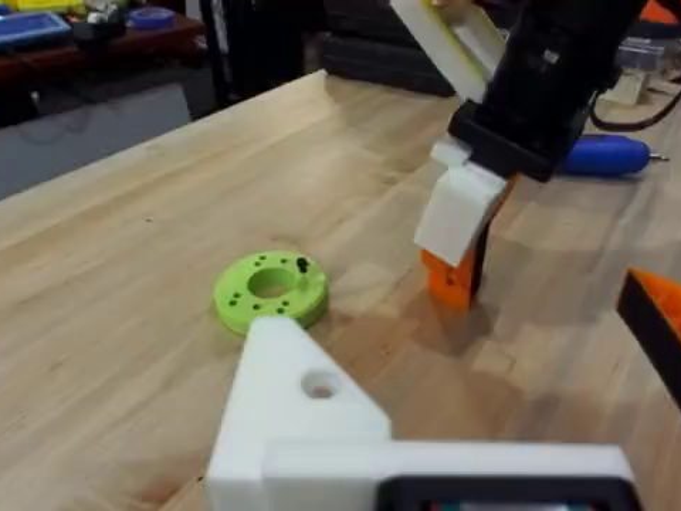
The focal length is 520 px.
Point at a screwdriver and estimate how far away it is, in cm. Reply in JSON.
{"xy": [607, 155], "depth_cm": 57.8}
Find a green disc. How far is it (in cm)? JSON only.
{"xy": [273, 284], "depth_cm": 43.4}
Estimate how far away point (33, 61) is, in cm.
122.5
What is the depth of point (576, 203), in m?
0.55
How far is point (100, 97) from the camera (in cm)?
143.1
